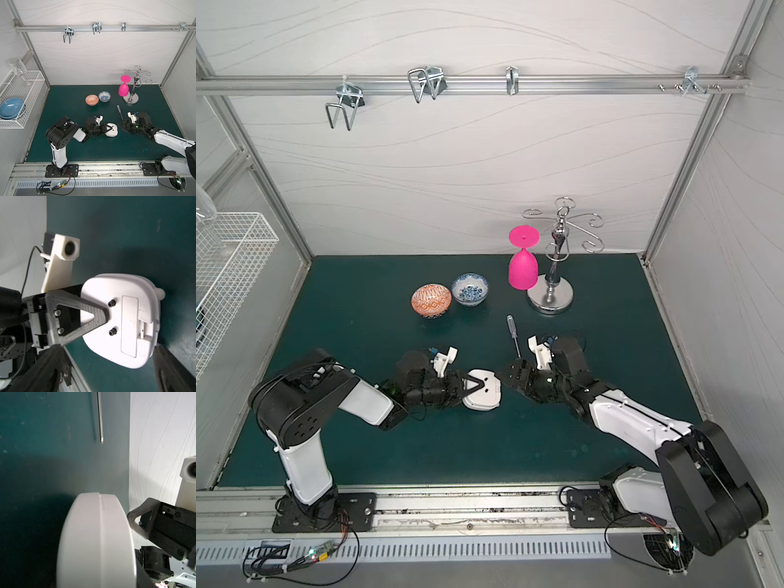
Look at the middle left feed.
1. How wide is the flat white rectangular cover panel near (129,324), so I know how far to open the claw?
I'd say 1.7cm.
2. Longest visible extent of the flat white rectangular cover panel near (129,324)?
Somewhere around 5.6cm.
3. depth of the flat white rectangular cover panel near (129,324)
It's 12.7cm away.
